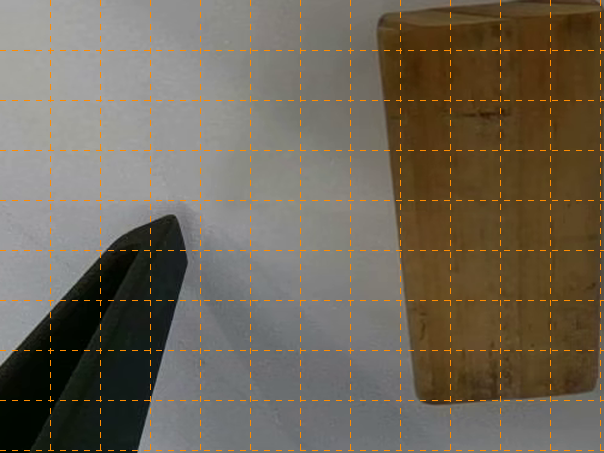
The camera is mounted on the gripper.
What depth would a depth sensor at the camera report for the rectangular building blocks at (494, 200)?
Depth: 4.5 inches.
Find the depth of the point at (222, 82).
Approximately 5.4 inches.
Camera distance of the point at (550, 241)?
About 4.6 inches.
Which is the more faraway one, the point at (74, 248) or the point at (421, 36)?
It would be the point at (74, 248).
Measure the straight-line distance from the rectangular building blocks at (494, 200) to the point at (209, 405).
Around 3.1 inches.
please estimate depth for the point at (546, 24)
I'd say 4.1 inches.
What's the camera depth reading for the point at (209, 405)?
About 6.4 inches from the camera.
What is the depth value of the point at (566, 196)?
Around 4.5 inches.
